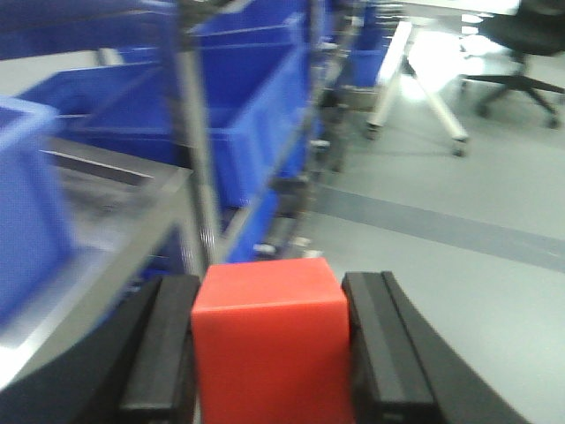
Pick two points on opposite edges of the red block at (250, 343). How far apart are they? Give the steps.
Real size ≈ 3.4 cm
Endpoints: (194, 346), (348, 340)
Size in the image = √((348 - 194)² + (346 - 340)²) = 154 px
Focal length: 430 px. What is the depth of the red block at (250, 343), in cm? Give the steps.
Depth = focal length × real size / size in the image = 430 × 3.4 / 154 = 9.5 cm
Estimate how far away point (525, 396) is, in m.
1.263
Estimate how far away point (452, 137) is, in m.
2.455
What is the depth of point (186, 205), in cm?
63.7
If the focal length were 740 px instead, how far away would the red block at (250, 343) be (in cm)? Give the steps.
Depth = focal length × real size / size in the image = 740 × 3.4 / 154 = 16.3 cm
